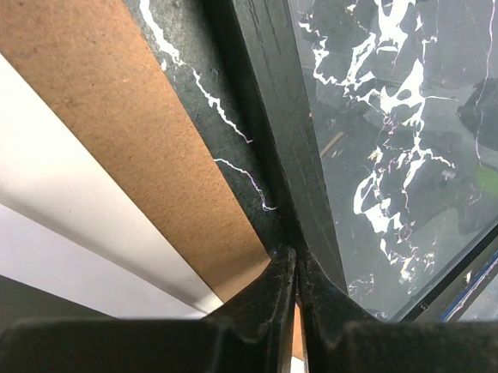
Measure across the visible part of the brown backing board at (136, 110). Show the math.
Physical size ≈ 2.6 cm
Edges: (90, 152), (168, 82)
Apparent size = √((168 − 90)² + (152 − 82)²) = 105 px
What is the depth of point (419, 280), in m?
0.29
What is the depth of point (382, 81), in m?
0.15
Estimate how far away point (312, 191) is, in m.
0.13
